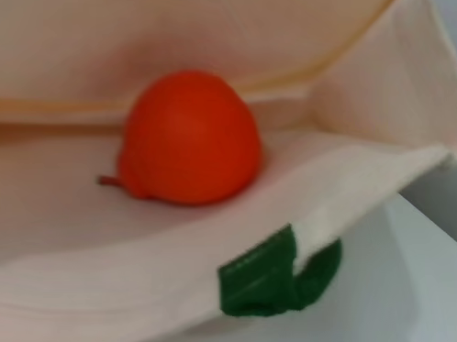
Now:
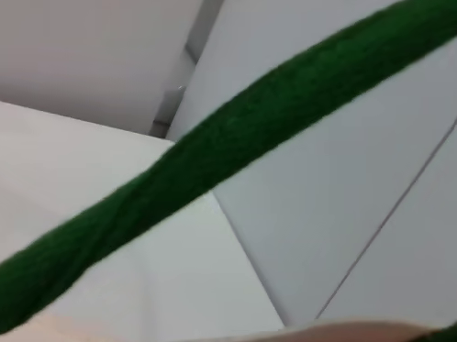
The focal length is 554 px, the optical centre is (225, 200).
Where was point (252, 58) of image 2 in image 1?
out of view
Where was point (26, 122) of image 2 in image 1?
out of view
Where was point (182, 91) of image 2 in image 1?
out of view
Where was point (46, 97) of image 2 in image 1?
out of view
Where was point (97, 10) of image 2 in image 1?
out of view
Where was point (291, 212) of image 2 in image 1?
out of view
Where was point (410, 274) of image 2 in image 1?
out of view
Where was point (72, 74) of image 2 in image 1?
out of view
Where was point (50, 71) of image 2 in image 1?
out of view
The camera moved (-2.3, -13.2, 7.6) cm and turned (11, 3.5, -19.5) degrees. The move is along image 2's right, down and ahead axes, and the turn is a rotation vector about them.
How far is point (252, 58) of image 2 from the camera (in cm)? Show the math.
Match in image 1: out of view, so can't triangulate
Depth by eye ≈ 57.3 cm
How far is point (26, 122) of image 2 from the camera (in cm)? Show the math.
Match in image 1: out of view, so can't triangulate
Depth by eye ≈ 52.7 cm
